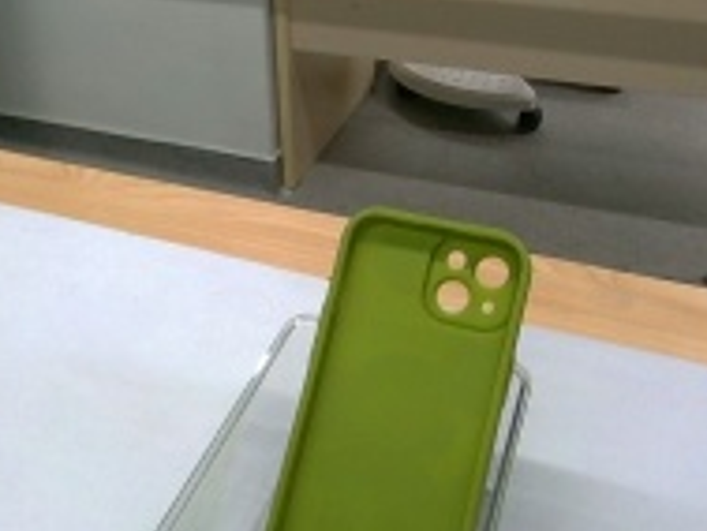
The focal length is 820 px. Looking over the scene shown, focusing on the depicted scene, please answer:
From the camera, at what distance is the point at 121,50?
5.588 ft

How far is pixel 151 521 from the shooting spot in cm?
34.7

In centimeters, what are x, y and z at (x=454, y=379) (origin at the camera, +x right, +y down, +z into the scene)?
(3.8, 4.3, 32.2)

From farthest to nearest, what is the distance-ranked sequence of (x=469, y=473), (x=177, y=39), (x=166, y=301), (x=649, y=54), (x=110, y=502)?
(x=177, y=39) → (x=649, y=54) → (x=166, y=301) → (x=110, y=502) → (x=469, y=473)

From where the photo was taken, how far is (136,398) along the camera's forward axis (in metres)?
0.405

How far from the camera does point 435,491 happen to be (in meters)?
0.314

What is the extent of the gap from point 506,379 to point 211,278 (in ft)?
0.746

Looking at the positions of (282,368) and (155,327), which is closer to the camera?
(282,368)

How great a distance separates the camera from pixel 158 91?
1.739 metres

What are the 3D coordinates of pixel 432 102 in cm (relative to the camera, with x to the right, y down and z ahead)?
(20.1, -42.8, 213.6)

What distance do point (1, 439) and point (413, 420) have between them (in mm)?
202

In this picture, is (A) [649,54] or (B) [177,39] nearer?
(A) [649,54]

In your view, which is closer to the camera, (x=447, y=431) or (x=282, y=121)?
(x=447, y=431)

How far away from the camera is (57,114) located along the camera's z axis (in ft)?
6.169

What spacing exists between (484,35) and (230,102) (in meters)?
0.555

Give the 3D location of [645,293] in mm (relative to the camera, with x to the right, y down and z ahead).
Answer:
(174, 16, 512)

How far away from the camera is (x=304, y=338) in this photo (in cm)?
34.5

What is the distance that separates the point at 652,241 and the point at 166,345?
137.9 centimetres

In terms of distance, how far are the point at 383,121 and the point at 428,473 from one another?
5.900 feet

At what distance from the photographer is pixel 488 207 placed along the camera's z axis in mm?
1729

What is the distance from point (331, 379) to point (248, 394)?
36 mm

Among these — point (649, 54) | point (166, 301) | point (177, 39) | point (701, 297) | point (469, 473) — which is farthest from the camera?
point (177, 39)

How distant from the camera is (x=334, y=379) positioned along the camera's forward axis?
0.332 metres
